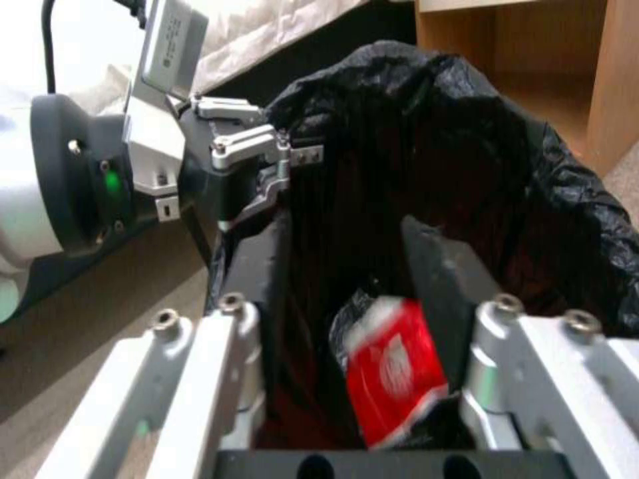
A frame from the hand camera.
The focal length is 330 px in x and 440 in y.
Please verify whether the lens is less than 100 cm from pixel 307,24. yes
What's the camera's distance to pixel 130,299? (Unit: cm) around 82.0 cm
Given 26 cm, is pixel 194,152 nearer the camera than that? yes
